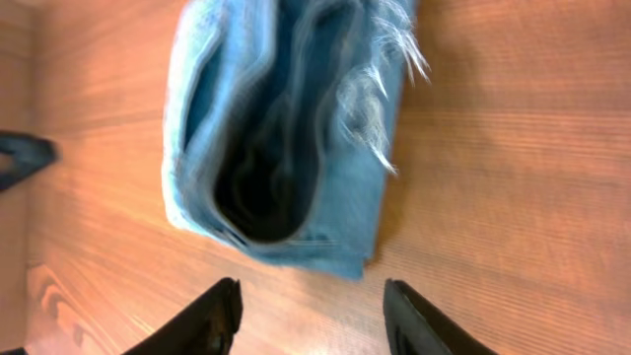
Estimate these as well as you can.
What is the distance between the camera and the point at [110, 164]?
[a] 0.90 metres [b] 0.26 metres [c] 1.69 metres [d] 0.48 metres

[d] 0.48 metres

camera to the point at [160, 31] distance pls
[a] 0.83 metres [b] 0.40 metres

[b] 0.40 metres

what is distance of the point at [347, 105] to the camera
[a] 0.97 metres [b] 2.05 metres [c] 0.46 metres [d] 0.22 metres

[d] 0.22 metres

If I'm looking through this camera, how far away is the point at [146, 100]?
[a] 0.92 metres [b] 0.42 metres

[b] 0.42 metres

